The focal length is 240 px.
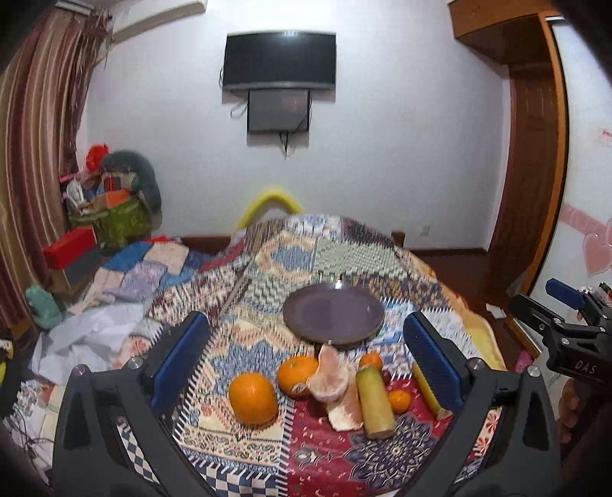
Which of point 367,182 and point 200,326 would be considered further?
point 367,182

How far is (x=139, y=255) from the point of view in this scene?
0.883m

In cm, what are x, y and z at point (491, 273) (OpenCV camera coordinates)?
(169.6, 25.2, 165.9)

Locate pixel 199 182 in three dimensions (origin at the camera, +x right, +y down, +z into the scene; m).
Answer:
(-0.753, -0.453, 1.496)

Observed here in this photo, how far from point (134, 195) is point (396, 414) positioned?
1822mm

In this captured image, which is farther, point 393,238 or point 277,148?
point 277,148

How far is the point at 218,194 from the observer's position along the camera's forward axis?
5.080 ft

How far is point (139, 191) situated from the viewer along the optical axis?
1331 mm

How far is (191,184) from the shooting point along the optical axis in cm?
149.7

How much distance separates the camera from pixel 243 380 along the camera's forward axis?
0.234 meters

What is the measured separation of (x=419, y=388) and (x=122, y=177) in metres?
1.855

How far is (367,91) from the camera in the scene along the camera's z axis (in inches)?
51.94

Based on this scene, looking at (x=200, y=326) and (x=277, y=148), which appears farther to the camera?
(x=277, y=148)

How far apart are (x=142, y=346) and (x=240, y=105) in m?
1.489

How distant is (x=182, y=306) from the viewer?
429mm

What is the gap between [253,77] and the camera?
1.175m

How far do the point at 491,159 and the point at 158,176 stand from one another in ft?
9.191
